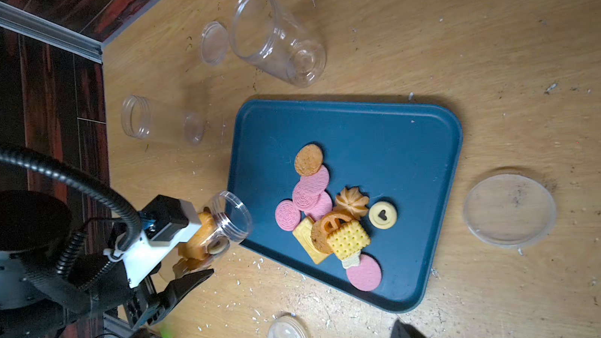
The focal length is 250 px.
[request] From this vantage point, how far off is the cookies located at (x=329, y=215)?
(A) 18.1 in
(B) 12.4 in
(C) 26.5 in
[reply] (B) 12.4 in
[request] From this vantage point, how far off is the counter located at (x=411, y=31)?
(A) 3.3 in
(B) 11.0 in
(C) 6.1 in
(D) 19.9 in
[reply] (B) 11.0 in
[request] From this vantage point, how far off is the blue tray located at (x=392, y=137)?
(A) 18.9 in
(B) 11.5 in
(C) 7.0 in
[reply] (B) 11.5 in
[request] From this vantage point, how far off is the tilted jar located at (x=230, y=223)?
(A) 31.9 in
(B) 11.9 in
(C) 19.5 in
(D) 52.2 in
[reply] (B) 11.9 in
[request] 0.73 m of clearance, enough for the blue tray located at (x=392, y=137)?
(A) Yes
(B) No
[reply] (A) Yes
